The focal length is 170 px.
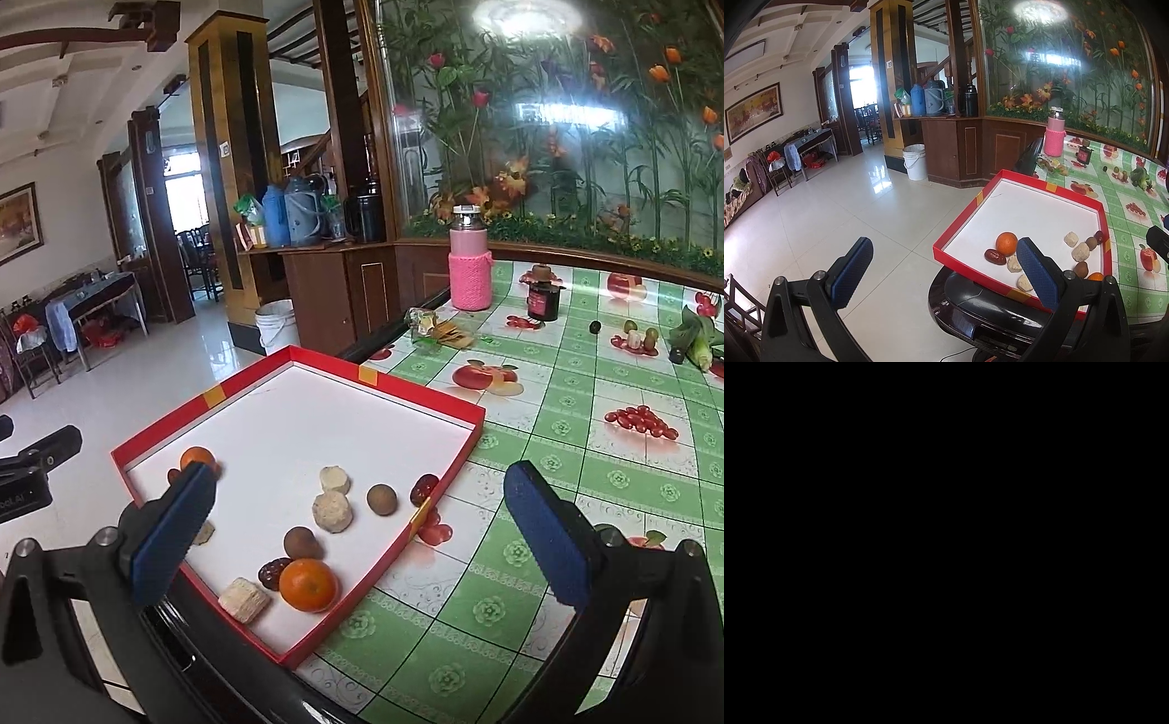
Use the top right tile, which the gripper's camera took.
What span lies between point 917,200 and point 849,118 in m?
2.61

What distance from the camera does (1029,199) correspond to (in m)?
0.33

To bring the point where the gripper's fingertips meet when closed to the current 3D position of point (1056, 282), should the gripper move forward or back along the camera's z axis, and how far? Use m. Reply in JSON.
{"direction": "back", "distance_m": 0.072}

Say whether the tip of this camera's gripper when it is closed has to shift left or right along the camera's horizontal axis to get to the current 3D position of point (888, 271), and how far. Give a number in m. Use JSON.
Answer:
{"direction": "left", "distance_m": 0.373}

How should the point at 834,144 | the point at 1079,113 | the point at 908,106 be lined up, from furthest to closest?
the point at 834,144 > the point at 908,106 > the point at 1079,113

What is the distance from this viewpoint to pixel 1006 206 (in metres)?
0.31

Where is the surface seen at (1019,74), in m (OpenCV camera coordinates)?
(0.645, -0.975, 1.138)

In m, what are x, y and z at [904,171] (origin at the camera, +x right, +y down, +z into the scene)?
(-0.540, -0.217, 2.222)

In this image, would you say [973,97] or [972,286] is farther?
[973,97]

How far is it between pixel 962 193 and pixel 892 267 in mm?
1006

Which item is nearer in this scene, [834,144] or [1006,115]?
[1006,115]

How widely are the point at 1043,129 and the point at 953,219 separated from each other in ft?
3.54

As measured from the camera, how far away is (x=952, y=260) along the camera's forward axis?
19.4cm

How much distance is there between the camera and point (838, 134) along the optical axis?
3.12 m

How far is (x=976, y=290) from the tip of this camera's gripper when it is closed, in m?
0.11

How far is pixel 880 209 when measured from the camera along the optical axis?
1598mm

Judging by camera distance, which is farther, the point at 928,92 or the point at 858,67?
the point at 858,67

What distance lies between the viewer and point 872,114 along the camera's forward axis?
363.8 cm

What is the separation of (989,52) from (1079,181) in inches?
56.35

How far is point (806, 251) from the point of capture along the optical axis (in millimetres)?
1099

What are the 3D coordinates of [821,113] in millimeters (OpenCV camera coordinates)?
(-3271, -1976, 3355)

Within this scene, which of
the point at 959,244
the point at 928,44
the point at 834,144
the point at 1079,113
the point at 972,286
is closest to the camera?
the point at 972,286

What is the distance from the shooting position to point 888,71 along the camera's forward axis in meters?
1.62

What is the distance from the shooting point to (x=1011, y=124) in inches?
52.85

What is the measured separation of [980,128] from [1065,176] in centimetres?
121.2

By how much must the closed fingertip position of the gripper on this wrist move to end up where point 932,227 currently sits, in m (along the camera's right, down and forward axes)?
(-0.097, 0.276, 1.217)

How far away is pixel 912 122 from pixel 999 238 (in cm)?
206.7
